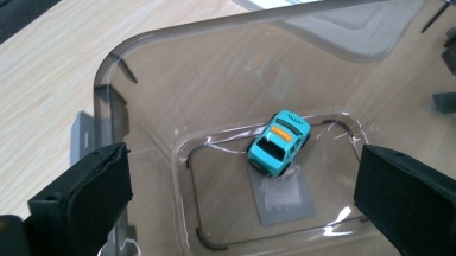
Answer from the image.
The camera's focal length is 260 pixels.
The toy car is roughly 37 millimeters across.
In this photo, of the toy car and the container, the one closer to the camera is the container.
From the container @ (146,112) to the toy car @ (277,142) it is 117 millimeters.
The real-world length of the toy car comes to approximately 63 millimeters.
